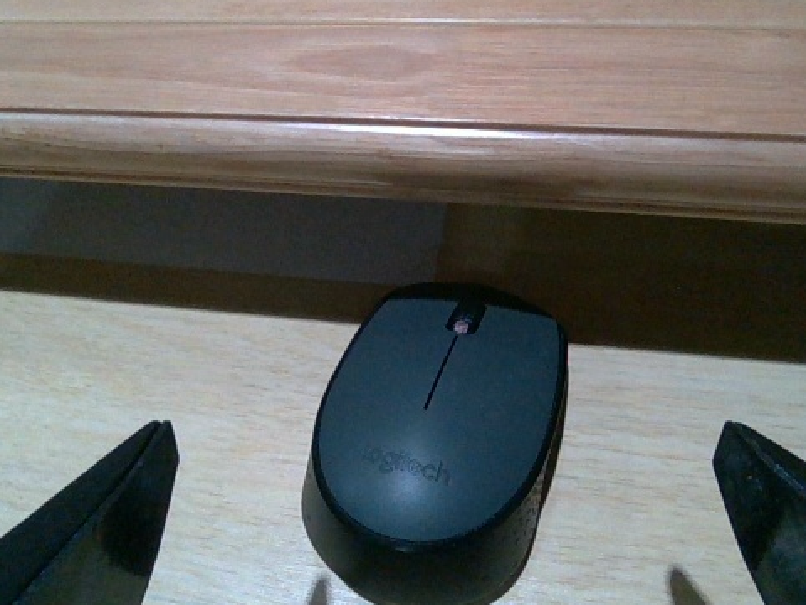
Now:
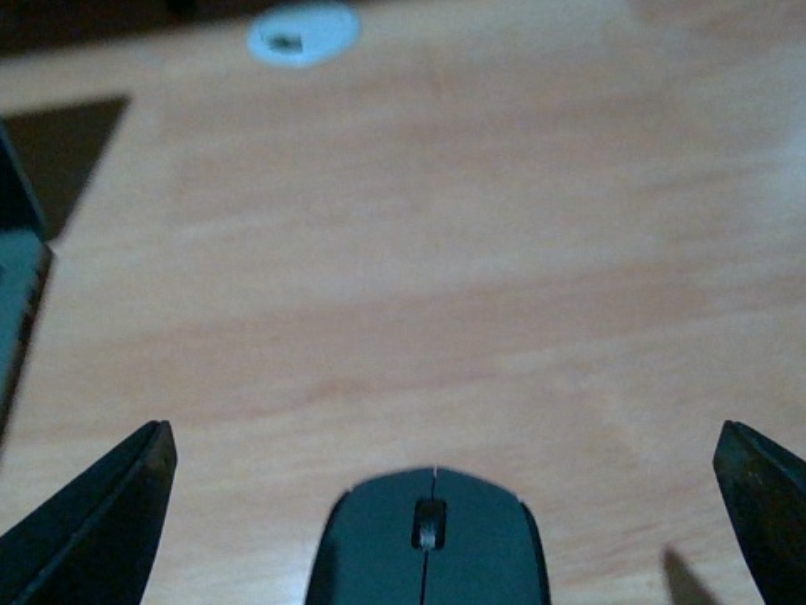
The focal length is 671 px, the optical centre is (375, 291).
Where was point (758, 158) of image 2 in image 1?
out of view
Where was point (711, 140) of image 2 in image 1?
out of view
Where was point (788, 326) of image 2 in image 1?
out of view
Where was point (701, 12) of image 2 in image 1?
out of view
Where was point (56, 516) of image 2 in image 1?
on the gripper
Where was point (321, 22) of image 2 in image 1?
out of view
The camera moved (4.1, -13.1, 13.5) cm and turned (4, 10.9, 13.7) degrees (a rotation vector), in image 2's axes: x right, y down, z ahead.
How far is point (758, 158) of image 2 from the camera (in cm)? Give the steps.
In image 1: out of view, so can't triangulate
Estimated depth ≈ 27.5 cm
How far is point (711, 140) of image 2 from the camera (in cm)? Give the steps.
In image 1: out of view, so can't triangulate
Estimated depth ≈ 28.5 cm
